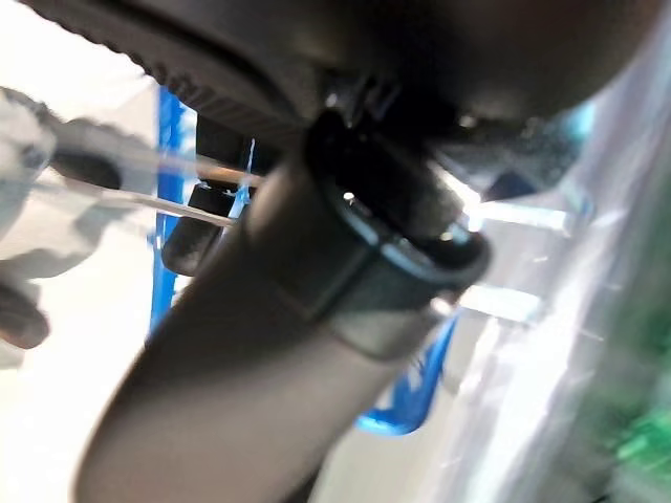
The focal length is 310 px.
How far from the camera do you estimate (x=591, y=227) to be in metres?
0.16

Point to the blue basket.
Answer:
(405, 414)
